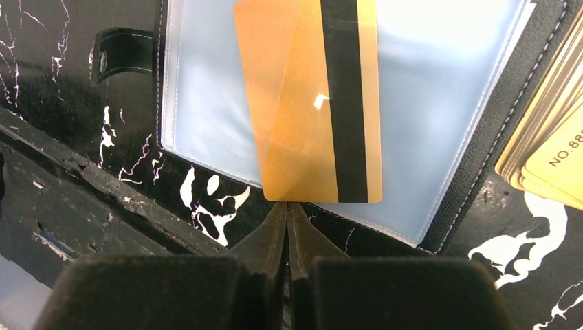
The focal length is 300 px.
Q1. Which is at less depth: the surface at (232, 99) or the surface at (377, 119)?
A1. The surface at (377, 119)

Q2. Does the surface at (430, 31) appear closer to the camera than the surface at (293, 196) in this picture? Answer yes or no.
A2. Yes

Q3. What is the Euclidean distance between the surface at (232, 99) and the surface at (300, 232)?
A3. 2.9 inches

